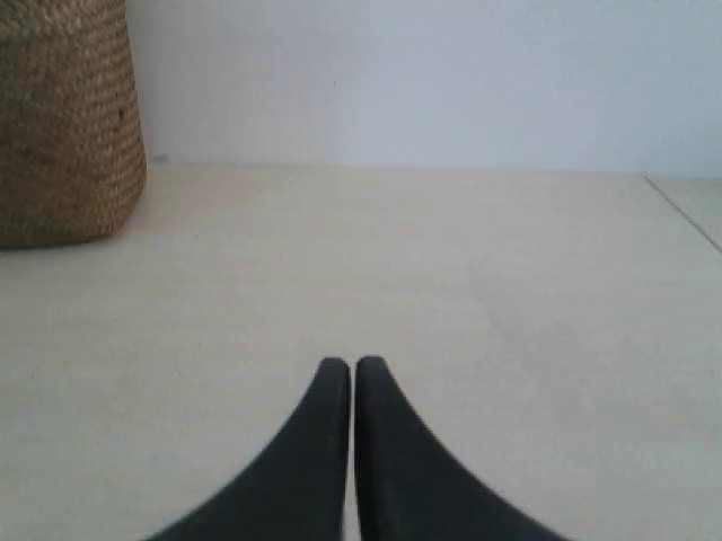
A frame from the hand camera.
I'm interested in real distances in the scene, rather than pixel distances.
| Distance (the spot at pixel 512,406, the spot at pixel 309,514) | 32.8 cm |
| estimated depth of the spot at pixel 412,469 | 7.5 cm |
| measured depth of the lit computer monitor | not in the image |
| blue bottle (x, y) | can't see any blue bottle |
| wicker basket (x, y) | 62,125 |
